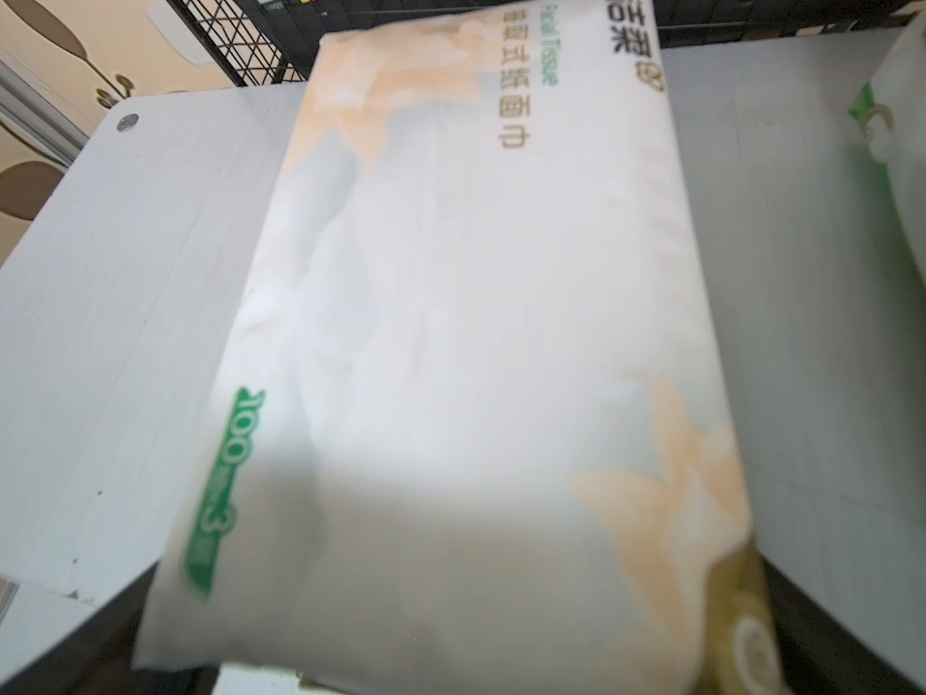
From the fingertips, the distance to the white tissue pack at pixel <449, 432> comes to 4.1 centimeters.
